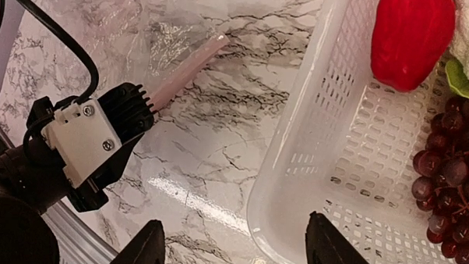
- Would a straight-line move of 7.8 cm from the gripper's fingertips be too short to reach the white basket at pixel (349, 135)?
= yep
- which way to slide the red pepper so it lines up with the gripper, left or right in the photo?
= left
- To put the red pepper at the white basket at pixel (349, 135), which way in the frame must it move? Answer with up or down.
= down
